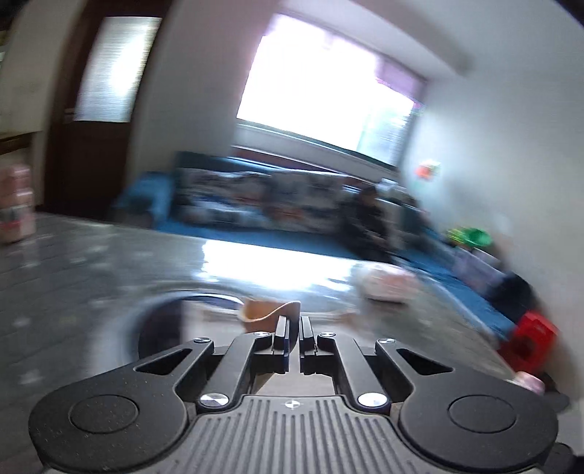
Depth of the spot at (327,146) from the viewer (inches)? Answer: About 106.9 inches.
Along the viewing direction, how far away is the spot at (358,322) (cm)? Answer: About 47.3 centimetres.
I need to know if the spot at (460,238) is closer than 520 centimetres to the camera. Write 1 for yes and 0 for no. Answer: 1
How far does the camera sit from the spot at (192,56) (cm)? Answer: About 143.5 centimetres.
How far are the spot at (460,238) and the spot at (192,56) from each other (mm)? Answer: About 2621 millimetres.
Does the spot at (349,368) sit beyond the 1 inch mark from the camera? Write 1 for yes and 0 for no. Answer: 1
